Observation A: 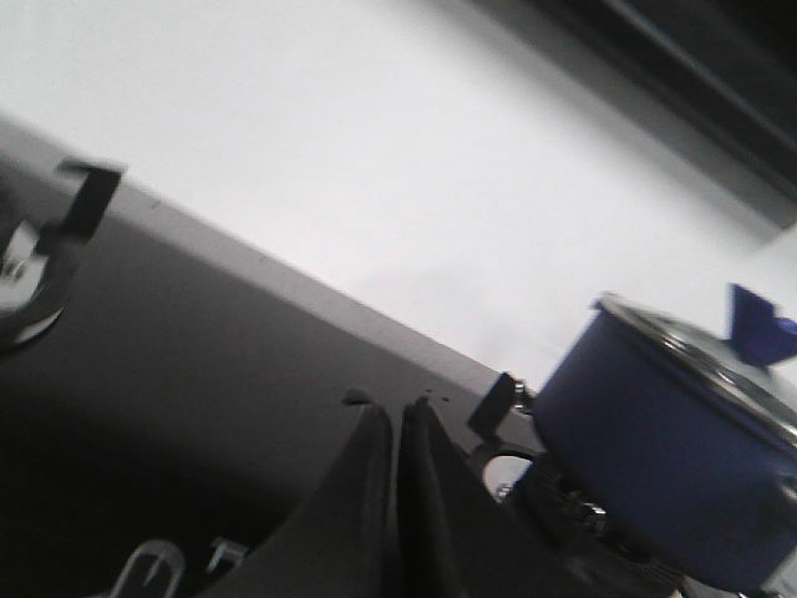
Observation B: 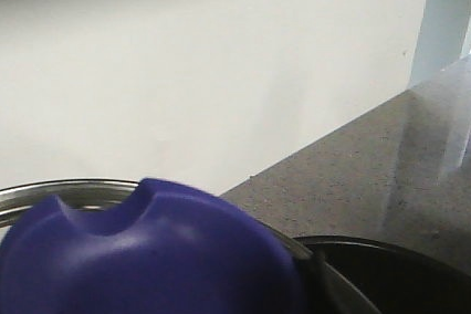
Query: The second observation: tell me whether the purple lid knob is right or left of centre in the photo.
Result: left
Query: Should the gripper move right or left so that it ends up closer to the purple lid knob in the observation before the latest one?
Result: right
